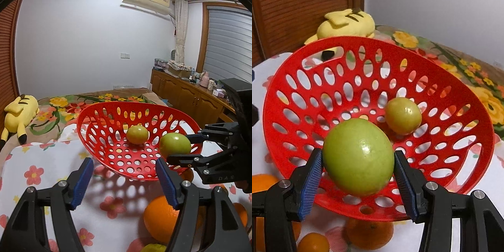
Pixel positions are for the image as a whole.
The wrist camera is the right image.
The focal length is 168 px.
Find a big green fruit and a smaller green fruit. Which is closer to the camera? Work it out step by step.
Big green fruit: at (359, 156), depth ≈ 9.4 cm
Smaller green fruit: at (403, 115), depth ≈ 20.7 cm
Depths: 9.4 < 20.7
Closer: big green fruit
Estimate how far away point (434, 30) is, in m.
1.623
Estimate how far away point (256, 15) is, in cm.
56.9
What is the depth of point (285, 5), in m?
0.672
